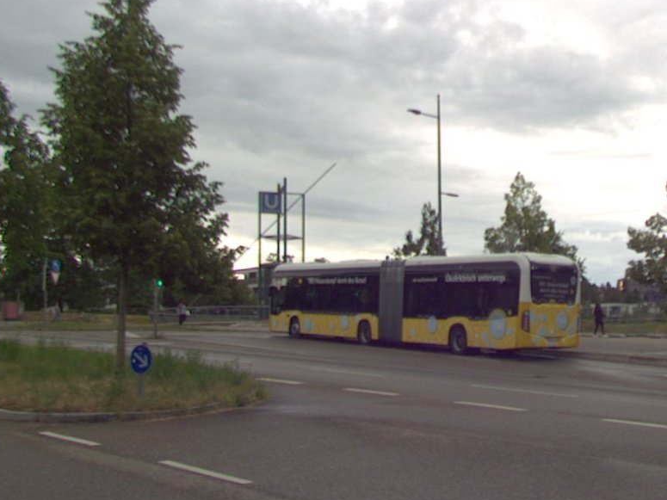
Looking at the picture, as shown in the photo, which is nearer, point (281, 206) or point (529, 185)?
point (529, 185)

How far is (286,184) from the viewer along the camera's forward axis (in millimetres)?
70381

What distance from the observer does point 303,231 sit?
235 ft

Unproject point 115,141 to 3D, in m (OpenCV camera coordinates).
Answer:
(-3.78, -1.85, 16.14)

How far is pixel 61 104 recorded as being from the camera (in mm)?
15593

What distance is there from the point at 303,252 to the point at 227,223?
54707 millimetres

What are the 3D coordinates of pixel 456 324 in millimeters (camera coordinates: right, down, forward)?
(4222, 2461, 28956)

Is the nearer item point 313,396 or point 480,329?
point 313,396

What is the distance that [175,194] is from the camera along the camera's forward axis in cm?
1600

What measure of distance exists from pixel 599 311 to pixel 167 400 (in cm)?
3073

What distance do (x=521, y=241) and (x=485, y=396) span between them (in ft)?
54.8

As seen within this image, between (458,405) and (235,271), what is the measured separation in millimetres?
4895

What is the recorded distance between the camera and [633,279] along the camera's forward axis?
26.9 m

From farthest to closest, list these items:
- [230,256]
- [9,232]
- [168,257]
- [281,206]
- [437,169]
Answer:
[281,206] > [437,169] > [9,232] > [230,256] > [168,257]

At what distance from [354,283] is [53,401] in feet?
75.8

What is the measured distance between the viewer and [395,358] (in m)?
29.4

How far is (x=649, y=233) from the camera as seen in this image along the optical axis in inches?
1076

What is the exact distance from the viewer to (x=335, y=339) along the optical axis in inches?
1418

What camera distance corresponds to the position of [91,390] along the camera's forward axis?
49.2ft

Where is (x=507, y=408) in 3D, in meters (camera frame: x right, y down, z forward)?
(2.88, 2.55, 13.84)

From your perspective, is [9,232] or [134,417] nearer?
[134,417]

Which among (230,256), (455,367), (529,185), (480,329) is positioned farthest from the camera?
(529,185)

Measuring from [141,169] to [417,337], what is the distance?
676 inches
